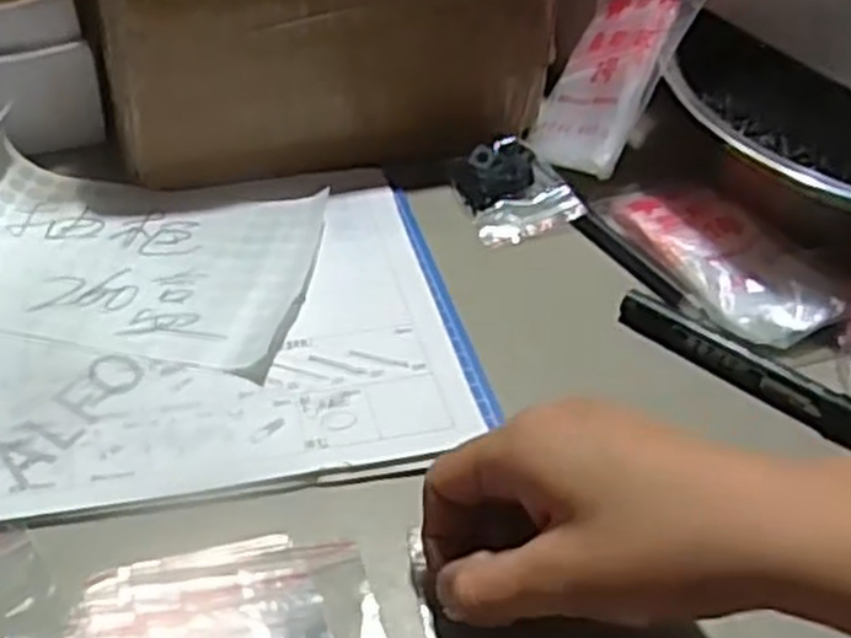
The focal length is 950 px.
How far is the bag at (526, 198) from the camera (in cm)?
52.5
